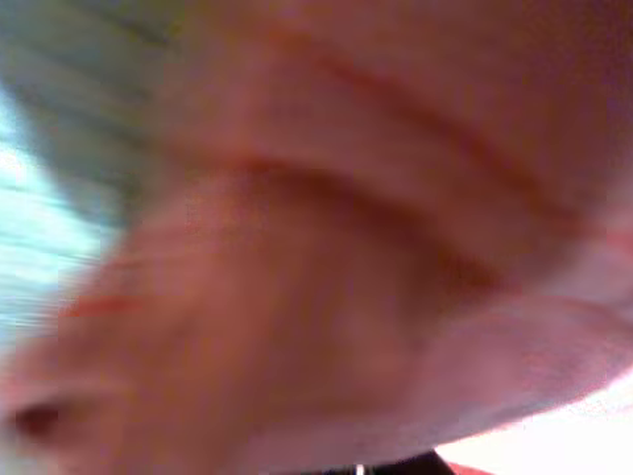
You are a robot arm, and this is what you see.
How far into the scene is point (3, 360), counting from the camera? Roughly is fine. 3 inches
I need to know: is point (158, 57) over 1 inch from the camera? yes
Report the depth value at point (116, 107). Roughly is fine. 2 inches
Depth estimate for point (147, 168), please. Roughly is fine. 2 inches
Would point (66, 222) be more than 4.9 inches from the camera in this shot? no
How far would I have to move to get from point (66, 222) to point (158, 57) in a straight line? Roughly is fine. 1 inch
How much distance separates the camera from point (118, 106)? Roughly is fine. 2 inches
